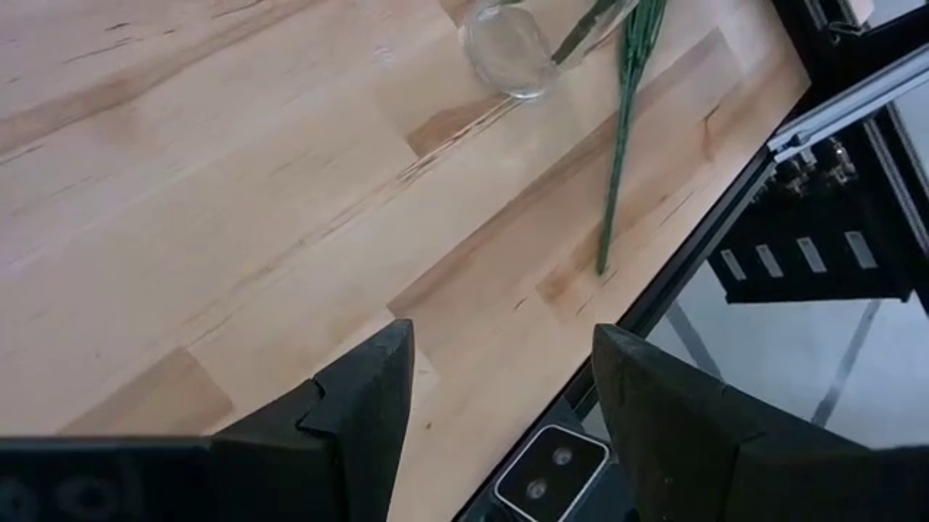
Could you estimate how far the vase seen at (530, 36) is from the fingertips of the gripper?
about 215 millimetres
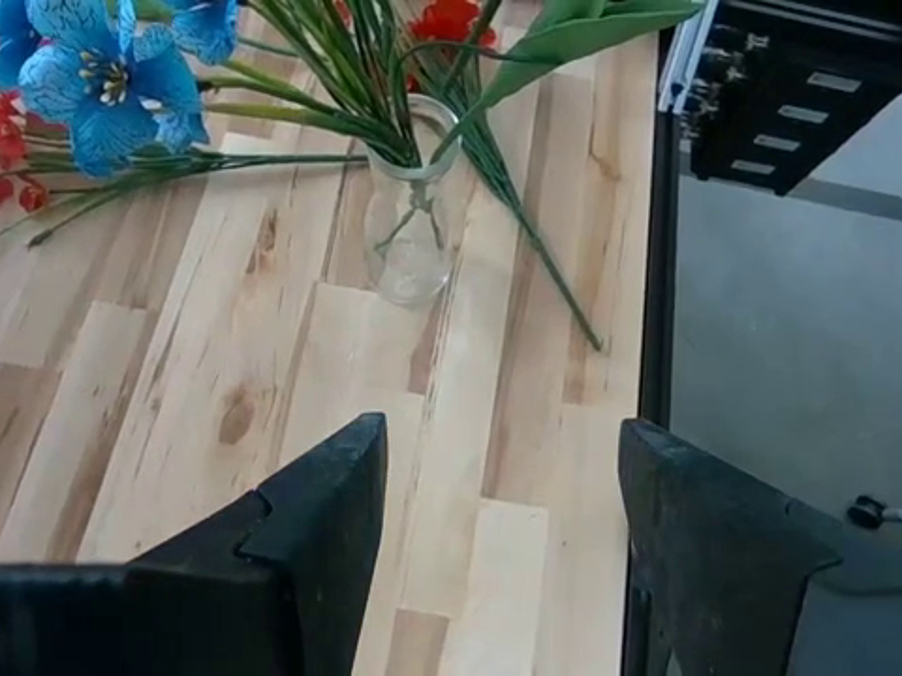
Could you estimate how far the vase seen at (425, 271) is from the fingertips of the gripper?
about 309 millimetres
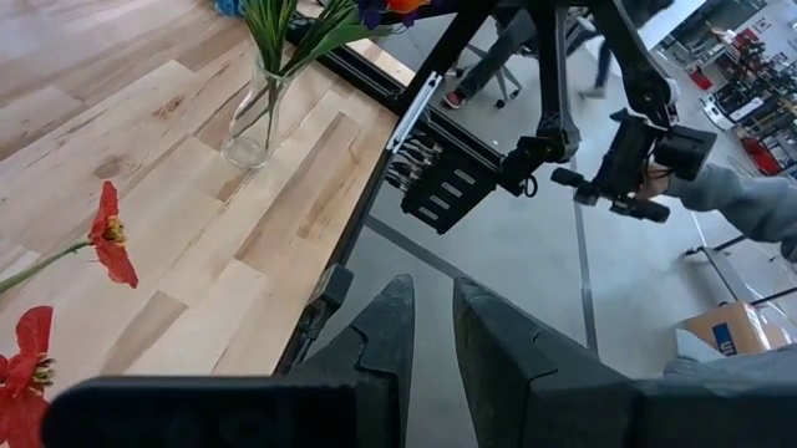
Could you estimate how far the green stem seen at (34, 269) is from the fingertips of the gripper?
about 395 millimetres
